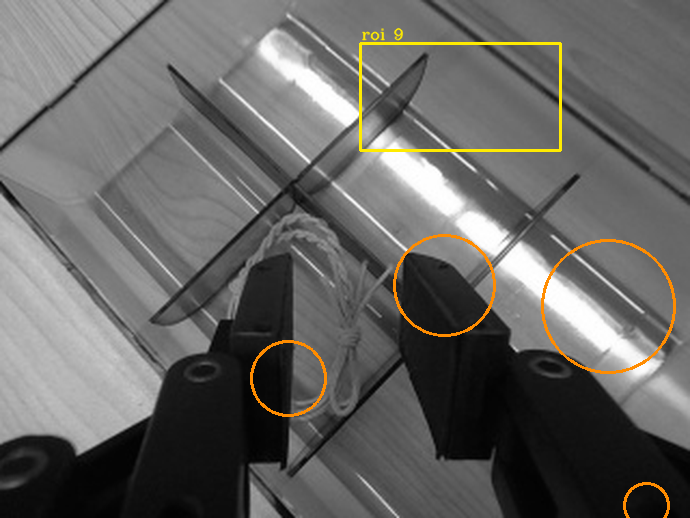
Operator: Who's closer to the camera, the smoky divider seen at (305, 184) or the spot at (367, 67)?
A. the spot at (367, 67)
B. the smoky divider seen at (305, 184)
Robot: B
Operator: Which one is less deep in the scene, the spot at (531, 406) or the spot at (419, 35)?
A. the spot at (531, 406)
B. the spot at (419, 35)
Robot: A
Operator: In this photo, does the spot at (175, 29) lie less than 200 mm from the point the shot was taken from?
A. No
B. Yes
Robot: B
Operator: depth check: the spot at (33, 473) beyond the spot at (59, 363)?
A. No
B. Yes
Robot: A
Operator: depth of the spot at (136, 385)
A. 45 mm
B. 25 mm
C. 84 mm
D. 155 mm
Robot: D
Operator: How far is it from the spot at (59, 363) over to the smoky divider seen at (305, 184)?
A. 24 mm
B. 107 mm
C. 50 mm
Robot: B
